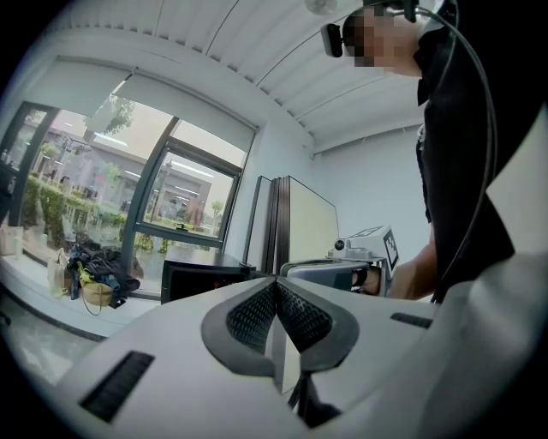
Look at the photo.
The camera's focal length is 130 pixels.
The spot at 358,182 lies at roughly 1.47m from the camera.
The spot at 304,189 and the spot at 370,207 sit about 0.85m from each other.
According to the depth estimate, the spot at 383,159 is 1.26m from the camera.
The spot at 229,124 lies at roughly 1.33m from the camera.
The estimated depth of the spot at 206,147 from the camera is 1.24m.
